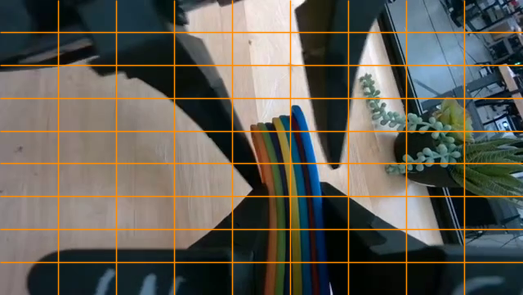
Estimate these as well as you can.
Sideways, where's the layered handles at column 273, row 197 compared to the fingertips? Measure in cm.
left: 0.7
